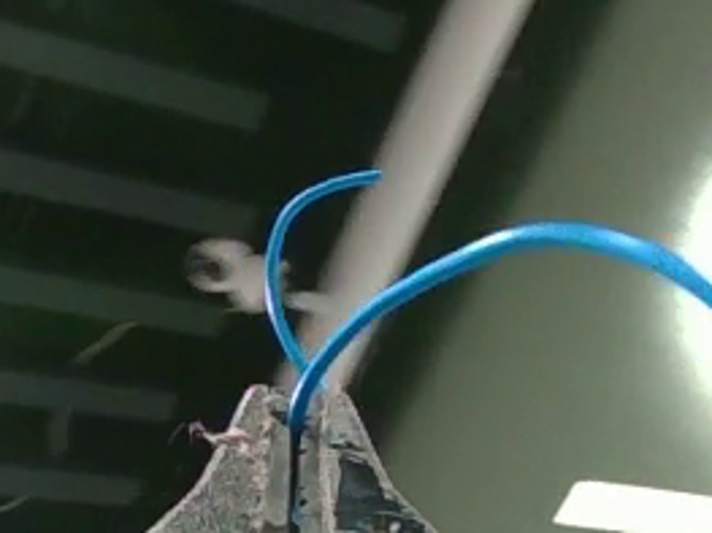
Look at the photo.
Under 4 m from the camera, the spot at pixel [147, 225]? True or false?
true
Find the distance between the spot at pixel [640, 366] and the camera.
1.48 m
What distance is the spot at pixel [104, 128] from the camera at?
1.51 m
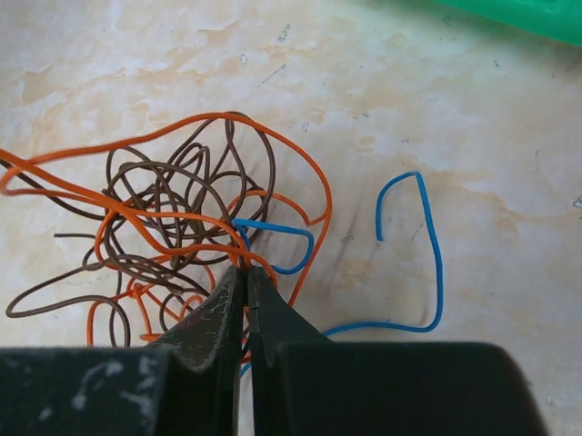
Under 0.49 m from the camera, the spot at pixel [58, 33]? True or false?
true
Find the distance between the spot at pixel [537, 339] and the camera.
0.14 m
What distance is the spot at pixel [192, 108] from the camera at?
0.22 m
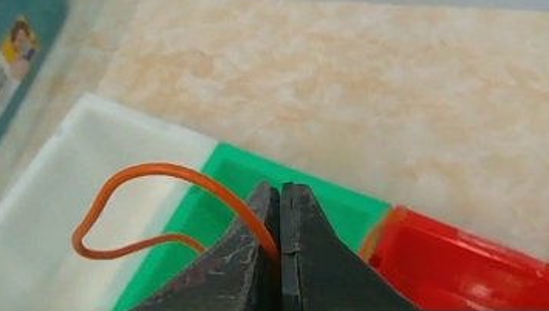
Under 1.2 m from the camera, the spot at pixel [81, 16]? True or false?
true
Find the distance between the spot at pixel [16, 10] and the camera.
0.55 m
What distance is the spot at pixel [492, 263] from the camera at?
0.35 m
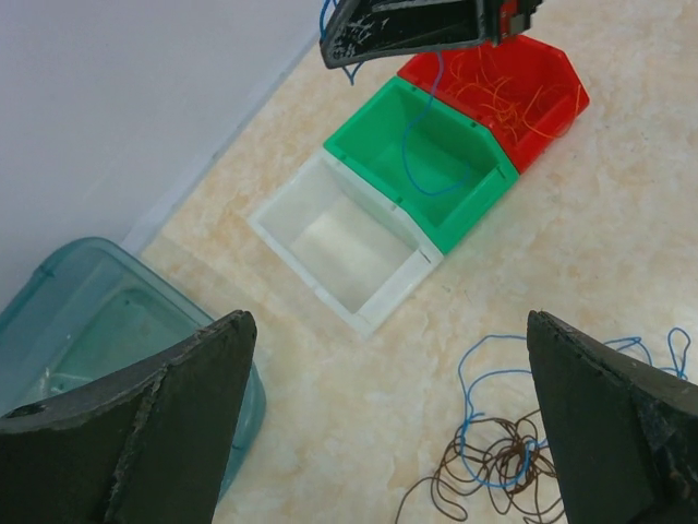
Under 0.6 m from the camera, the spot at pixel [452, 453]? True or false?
true
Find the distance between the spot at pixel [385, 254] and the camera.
0.54 m
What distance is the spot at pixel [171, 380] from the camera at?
0.10 m
